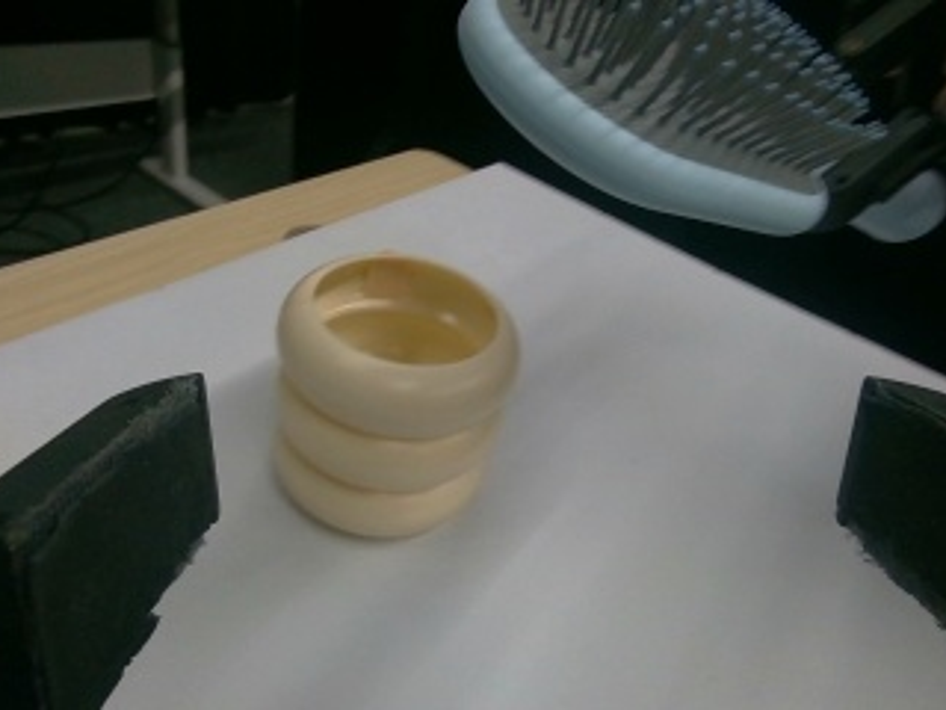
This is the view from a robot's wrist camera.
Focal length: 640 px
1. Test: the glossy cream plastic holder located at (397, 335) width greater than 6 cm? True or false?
true
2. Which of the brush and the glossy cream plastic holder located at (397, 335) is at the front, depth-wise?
brush
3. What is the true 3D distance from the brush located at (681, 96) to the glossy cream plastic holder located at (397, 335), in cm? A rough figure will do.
20
